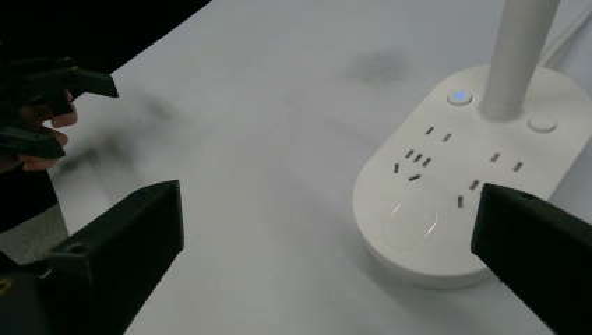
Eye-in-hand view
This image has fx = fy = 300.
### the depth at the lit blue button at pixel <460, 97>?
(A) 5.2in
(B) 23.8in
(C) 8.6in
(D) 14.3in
(C)

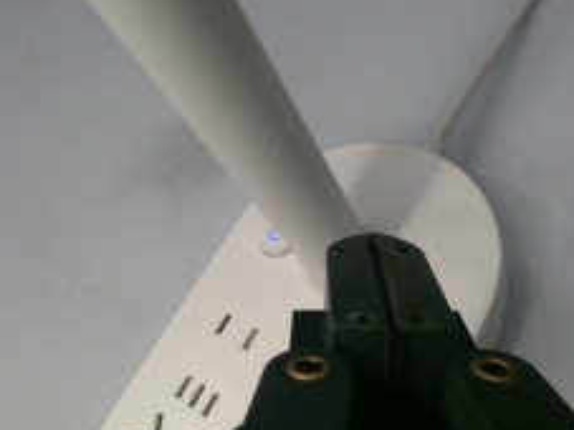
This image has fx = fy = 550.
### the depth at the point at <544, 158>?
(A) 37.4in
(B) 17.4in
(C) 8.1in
(C)

